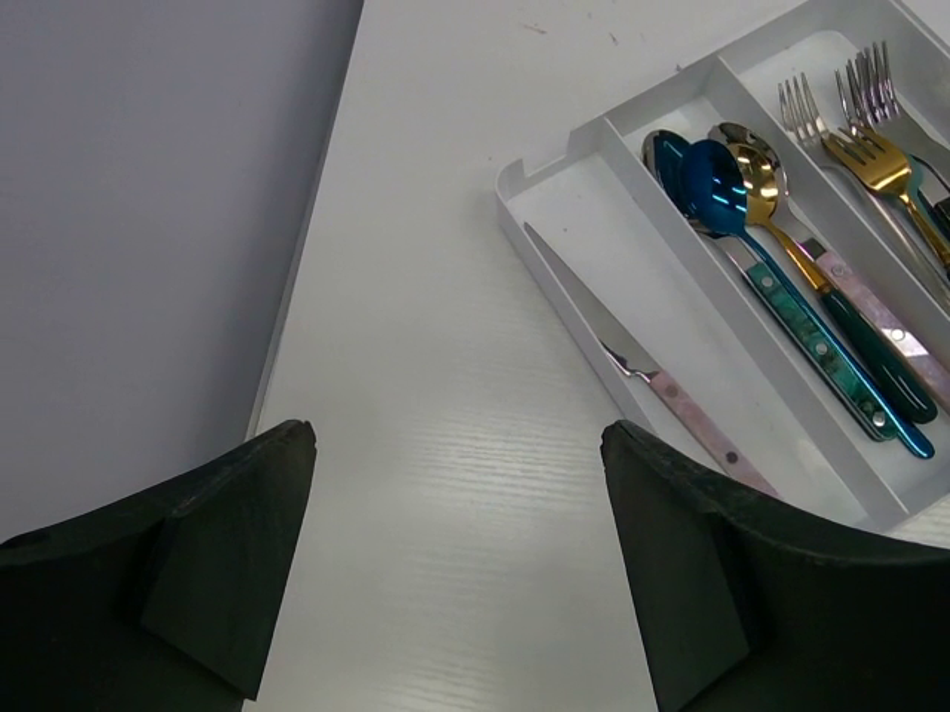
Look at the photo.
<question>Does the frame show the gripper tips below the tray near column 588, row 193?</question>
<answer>Yep.</answer>
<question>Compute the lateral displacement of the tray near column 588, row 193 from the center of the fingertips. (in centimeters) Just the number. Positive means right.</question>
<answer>7.4</answer>
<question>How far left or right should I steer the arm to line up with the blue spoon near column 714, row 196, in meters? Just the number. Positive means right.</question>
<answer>0.136</answer>
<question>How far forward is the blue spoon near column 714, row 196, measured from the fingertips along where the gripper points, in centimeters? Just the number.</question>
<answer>19.0</answer>
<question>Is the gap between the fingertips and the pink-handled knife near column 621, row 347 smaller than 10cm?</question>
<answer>Nope.</answer>
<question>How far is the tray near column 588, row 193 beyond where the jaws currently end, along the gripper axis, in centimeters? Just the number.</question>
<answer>22.4</answer>
